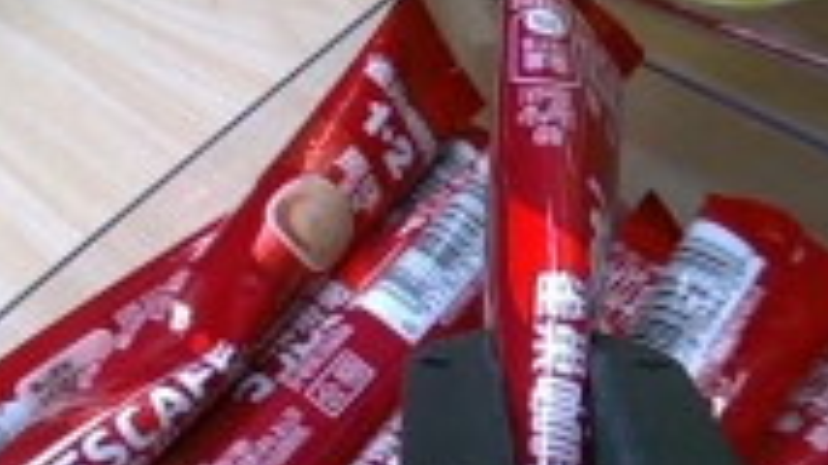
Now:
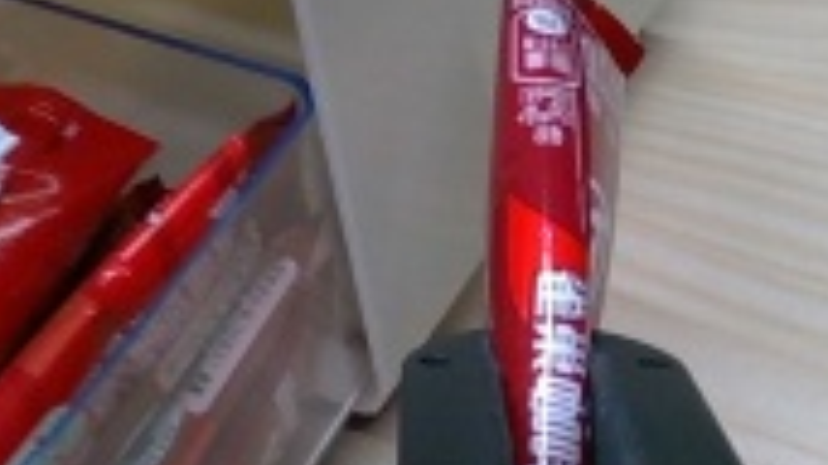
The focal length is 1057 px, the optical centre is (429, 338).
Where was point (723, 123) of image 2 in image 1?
out of view
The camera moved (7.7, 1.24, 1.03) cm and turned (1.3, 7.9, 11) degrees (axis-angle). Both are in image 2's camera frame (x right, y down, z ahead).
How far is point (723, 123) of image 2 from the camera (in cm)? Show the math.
In image 1: out of view, so can't triangulate
Depth by eye ≈ 24.8 cm
